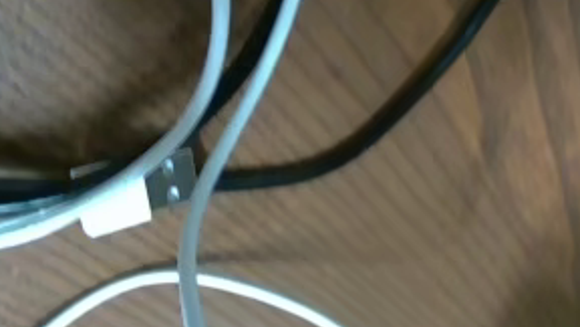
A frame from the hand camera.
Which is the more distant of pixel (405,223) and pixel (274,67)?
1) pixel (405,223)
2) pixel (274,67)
1) pixel (405,223)
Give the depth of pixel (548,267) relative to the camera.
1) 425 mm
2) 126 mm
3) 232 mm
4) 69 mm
3) 232 mm
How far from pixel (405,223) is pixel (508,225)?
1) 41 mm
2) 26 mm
1) 41 mm
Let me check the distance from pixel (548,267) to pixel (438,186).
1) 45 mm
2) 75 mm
2) 75 mm
